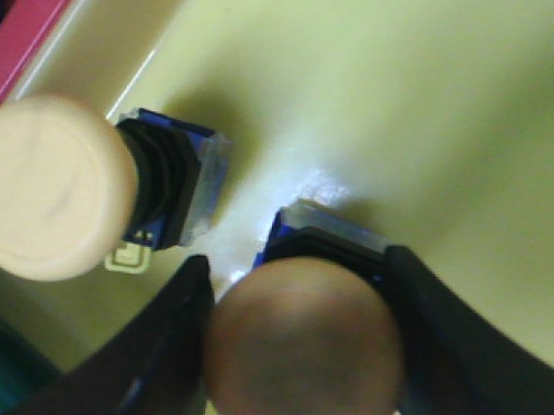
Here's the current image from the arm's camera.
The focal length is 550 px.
Estimate the straight-line distance from the gripper tips to the yellow tray at (424, 63). approximately 90mm
